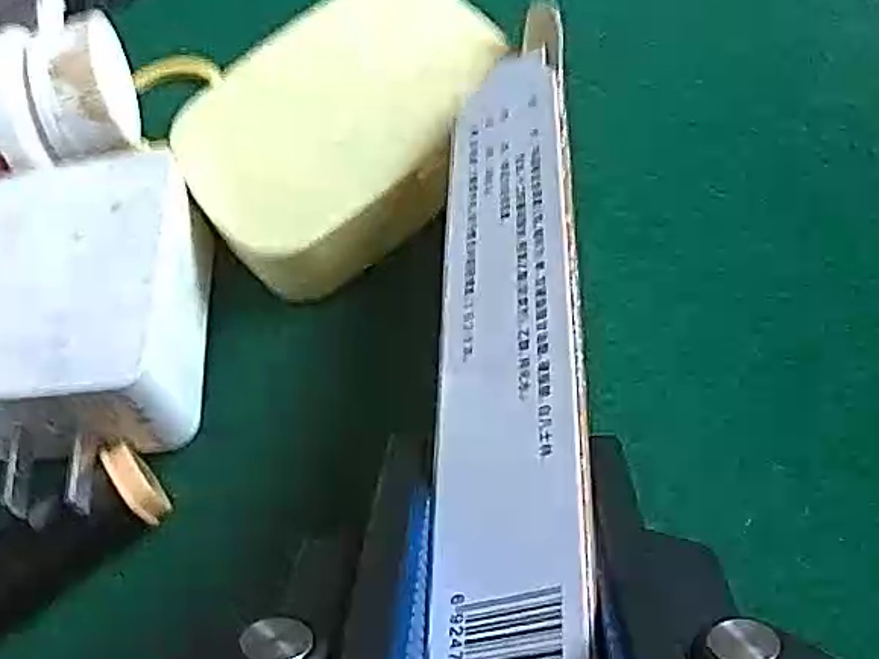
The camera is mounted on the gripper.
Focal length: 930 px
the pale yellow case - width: 64 mm.
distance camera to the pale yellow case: 166 mm.
